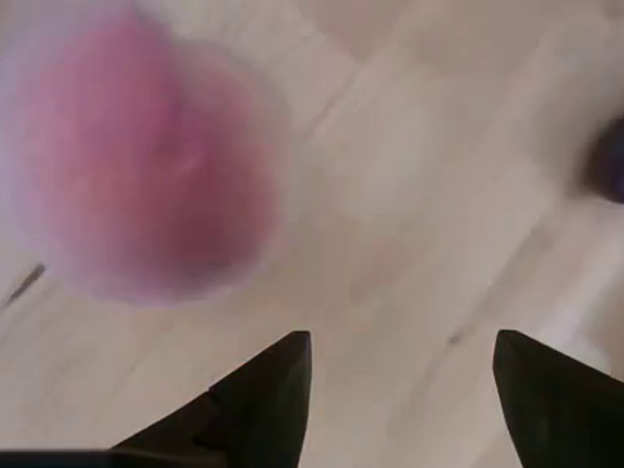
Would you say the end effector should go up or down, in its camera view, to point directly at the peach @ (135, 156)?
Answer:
Up
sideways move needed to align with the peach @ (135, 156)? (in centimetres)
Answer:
Left by 8.2 cm
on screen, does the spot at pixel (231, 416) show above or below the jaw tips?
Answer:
Below
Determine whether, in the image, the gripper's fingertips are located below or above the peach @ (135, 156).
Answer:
Below
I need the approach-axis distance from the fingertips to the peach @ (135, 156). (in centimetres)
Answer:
6.4 cm
